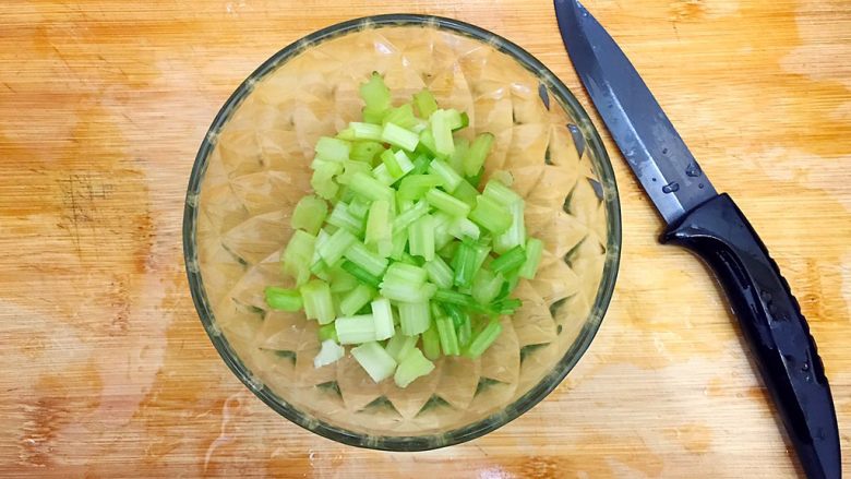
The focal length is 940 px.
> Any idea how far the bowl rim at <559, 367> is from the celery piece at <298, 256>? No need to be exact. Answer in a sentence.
Measured point to point, the bowl rim at <559, 367> and the celery piece at <298, 256> are 11 cm apart.
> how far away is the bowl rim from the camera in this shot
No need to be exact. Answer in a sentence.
Along the camera's viewing axis, the bowl rim is 35 cm out.
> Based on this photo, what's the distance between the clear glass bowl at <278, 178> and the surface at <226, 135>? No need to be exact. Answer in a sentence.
The distance of the clear glass bowl at <278, 178> from the surface at <226, 135> is about 3 cm.
